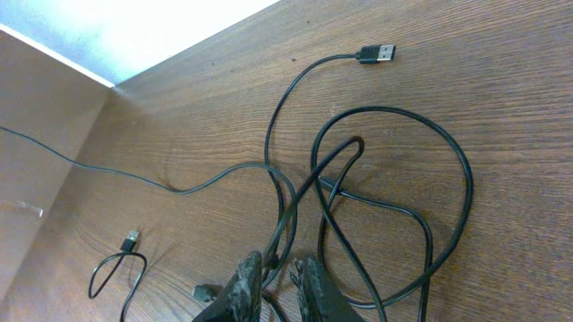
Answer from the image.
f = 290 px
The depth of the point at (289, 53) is 0.337 metres.
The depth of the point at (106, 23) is 0.601 metres.
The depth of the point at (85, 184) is 0.682 metres.
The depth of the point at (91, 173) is 0.683 metres.
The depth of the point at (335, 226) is 0.206 metres.
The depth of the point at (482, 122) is 0.172 metres.
